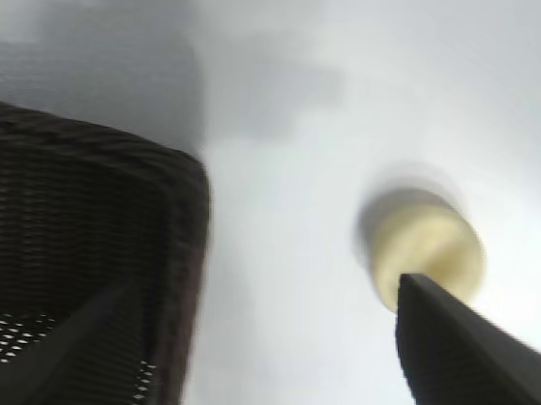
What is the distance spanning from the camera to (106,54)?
0.301 meters

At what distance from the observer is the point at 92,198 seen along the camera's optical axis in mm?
314

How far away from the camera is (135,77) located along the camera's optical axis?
0.985 feet

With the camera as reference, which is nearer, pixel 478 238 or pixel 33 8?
pixel 478 238

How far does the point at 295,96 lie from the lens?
0.287m

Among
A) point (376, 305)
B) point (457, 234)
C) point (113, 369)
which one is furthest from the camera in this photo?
point (376, 305)

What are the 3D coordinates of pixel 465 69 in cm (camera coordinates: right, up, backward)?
(10.6, 7.3, -27.1)

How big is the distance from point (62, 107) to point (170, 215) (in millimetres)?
157

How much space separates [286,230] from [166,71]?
0.396ft

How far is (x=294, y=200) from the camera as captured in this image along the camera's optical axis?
11.69 inches

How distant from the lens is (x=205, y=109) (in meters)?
0.296

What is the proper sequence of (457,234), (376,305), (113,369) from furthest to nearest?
(376,305) > (457,234) > (113,369)

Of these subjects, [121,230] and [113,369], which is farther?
[121,230]

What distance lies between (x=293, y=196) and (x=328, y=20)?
0.103 m

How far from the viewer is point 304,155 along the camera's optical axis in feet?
0.956

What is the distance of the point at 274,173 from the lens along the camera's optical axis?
11.65 inches

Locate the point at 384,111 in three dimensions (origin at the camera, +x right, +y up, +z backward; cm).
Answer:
(6.4, 5.2, -28.1)

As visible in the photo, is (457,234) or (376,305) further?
(376,305)

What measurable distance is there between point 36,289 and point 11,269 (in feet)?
0.073

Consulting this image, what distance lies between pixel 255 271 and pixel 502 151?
15.7cm

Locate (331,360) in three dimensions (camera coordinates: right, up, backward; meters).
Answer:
(0.037, -0.097, -0.311)

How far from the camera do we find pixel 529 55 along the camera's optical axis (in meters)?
0.265

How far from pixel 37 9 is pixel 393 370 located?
12.24 inches
